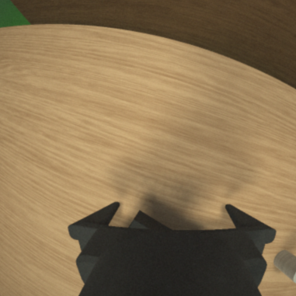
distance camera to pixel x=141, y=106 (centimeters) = 17.2
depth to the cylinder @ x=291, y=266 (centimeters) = 11.1
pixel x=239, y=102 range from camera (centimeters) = 16.3
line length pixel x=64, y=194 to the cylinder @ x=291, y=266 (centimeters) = 24.1
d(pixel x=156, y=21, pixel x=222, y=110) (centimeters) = 53.4
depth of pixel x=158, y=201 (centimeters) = 16.2
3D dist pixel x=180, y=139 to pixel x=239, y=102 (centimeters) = 7.2
